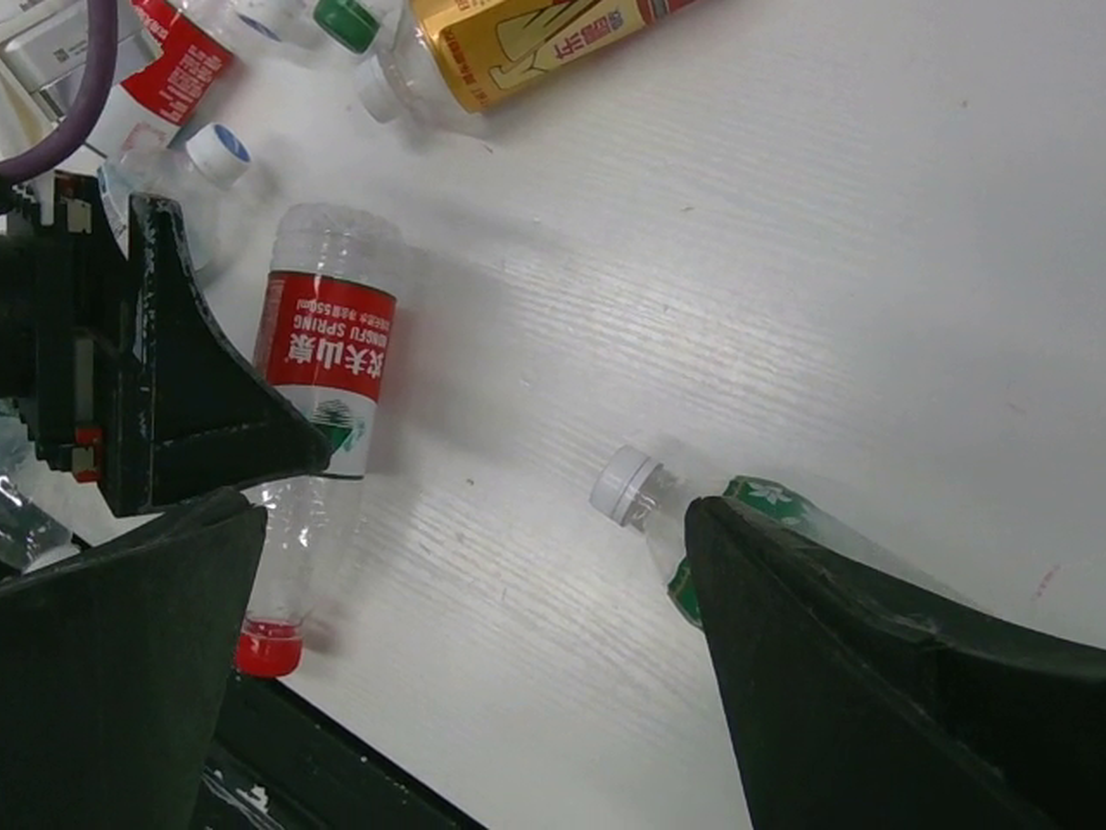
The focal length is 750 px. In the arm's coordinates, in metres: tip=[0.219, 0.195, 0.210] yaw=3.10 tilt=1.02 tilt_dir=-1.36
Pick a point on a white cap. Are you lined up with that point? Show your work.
White cap: pixel (624, 476)
Where the gripper would land if lowered straight down: (623, 497)
Error right in the picture ≈ 0.001 m
Error up in the picture ≈ 0.008 m
Picture right, in the arm's axes = (cos(yaw), sin(yaw)) = (cos(3.10), sin(3.10)) = (-0.999, 0.042)
Picture up, in the arm's axes = (-sin(yaw), cos(yaw)) = (-0.042, -0.999)
Move = error right · picture right + error up · picture up = 0.001 · (-0.999, 0.042) + 0.008 · (-0.042, -0.999) = (-0.001, -0.008) m
Goal = tip + move = (0.219, 0.195) + (-0.001, -0.008) = (0.218, 0.187) m
Distance to move = √((-0.001)² + (-0.008)²) = 0.008 m
Lined up (within 0.02 m)? 0.008 < 0.02, so yes
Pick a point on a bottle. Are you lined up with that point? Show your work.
Bottle: pixel (329, 312)
Where the gripper would land if lowered straight down: (623, 497)
Error right in the picture ≈ -0.133 m
Error up in the picture ≈ 0.083 m
Picture right, in the arm's axes = (cos(yaw), sin(yaw)) = (cos(3.10), sin(3.10)) = (-0.999, 0.042)
Picture up, in the arm's axes = (-sin(yaw), cos(yaw)) = (-0.042, -0.999)
Move = error right · picture right + error up · picture up = -0.133 · (-0.999, 0.042) + 0.083 · (-0.042, -0.999) = (0.129, -0.089) m
Goal = tip + move = (0.219, 0.195) + (0.129, -0.089) = (0.348, 0.106) m
Distance to move = √(0.129² + (-0.089)²) = 0.157 m
Lined up (within 0.02 m)? 0.157 ≥ 0.02, so no
